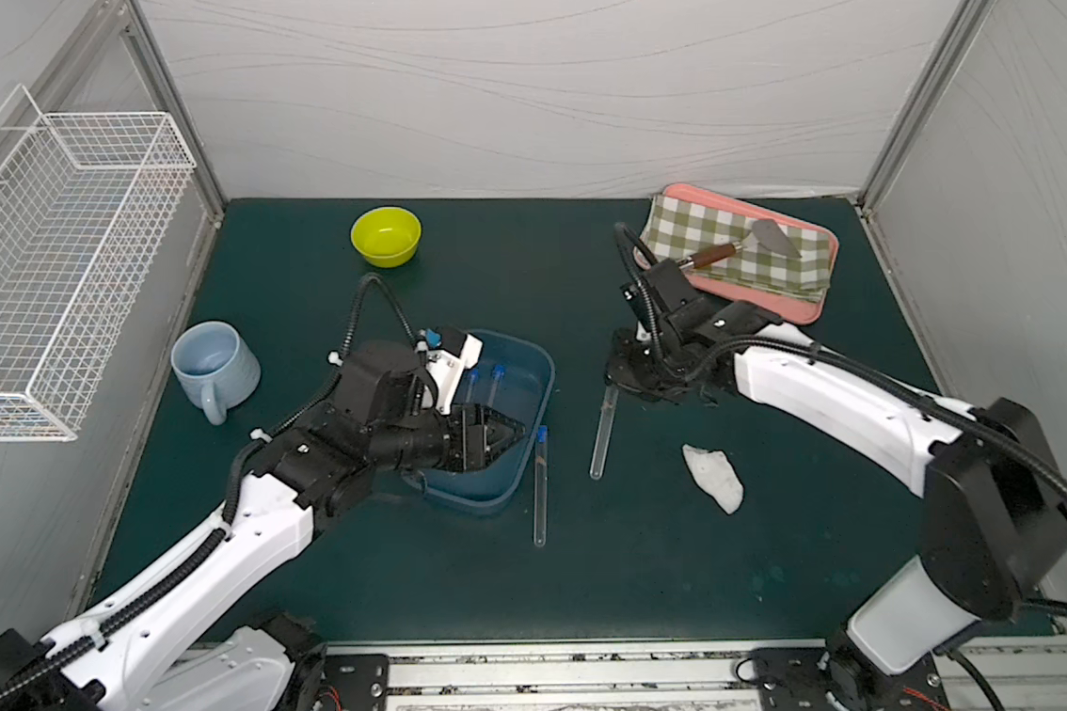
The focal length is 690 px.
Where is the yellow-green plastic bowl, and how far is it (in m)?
(385, 236), 1.151 m
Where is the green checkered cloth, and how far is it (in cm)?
(691, 227), 119.9 cm
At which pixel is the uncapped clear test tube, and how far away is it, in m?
(542, 472), 0.909 m
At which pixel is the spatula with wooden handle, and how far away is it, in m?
(769, 232), 1.186 m
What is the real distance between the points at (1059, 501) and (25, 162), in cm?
98.8
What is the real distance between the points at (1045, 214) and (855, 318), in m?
0.289
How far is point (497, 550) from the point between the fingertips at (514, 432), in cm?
19.6
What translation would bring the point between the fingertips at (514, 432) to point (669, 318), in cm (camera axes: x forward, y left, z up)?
-8.5, -15.4, 13.3
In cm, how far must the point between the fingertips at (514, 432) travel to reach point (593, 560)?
22.3
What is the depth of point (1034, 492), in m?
0.470
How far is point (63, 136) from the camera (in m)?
0.789
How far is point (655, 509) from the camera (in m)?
0.892
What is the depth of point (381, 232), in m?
1.149
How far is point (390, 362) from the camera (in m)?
0.622
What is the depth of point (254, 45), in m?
1.026
